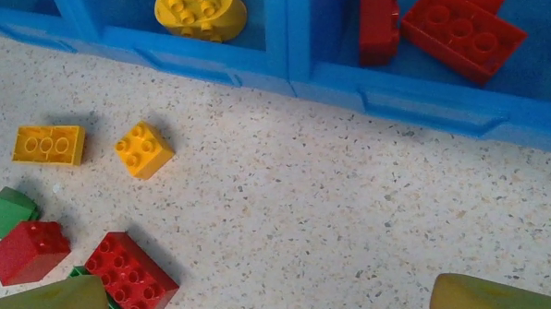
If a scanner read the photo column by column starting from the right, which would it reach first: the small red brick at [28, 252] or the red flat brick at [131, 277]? the red flat brick
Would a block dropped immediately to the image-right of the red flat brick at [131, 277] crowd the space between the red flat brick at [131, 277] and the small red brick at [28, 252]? no
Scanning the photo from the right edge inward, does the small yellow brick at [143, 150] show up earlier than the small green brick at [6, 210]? yes
